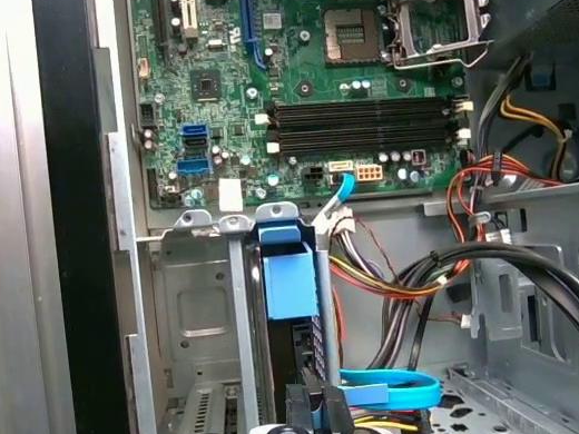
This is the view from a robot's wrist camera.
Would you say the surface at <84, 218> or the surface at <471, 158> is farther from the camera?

I'd go with the surface at <471, 158>.

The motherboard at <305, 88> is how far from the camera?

33.8 cm, roughly.

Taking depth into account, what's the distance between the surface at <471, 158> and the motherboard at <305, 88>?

Around 13.7 cm, point to point.

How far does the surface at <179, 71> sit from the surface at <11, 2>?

Around 13.9 cm, point to point.

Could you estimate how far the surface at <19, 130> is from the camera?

Around 33.1 cm.

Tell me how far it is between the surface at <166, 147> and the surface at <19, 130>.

My estimate is 11.6 cm.

